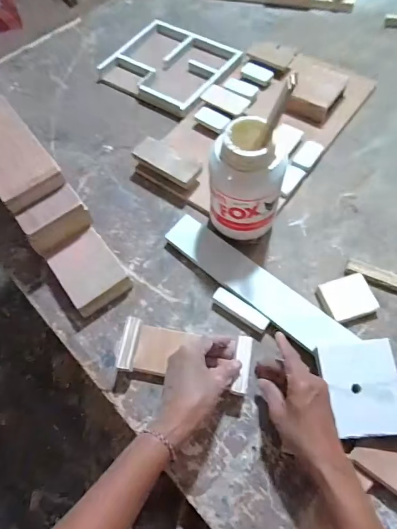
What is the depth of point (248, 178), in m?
0.442
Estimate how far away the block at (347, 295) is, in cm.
48.6
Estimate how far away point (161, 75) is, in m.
0.709
